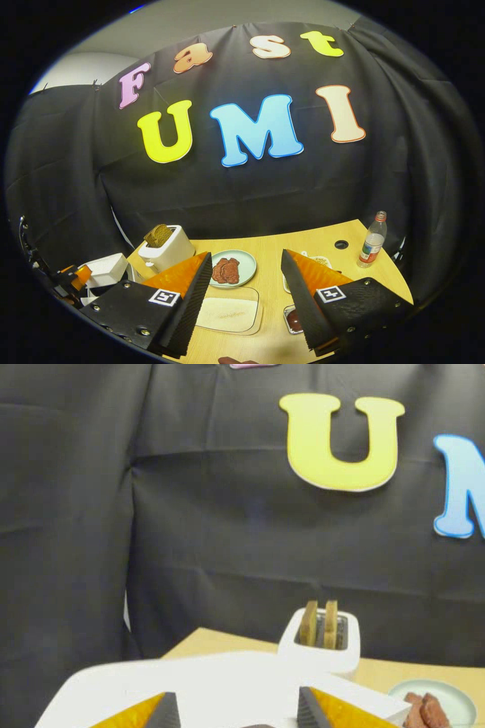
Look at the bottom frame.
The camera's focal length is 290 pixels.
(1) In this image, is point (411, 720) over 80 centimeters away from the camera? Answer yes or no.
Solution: no
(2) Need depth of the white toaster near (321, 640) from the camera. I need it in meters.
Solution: about 0.470 meters
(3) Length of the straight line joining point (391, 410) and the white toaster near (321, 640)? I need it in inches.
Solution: about 29.1 inches
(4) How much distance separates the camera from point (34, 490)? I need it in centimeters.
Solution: about 62.6 centimeters
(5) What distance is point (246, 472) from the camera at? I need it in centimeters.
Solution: about 82.9 centimeters
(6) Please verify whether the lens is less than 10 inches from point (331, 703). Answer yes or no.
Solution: yes
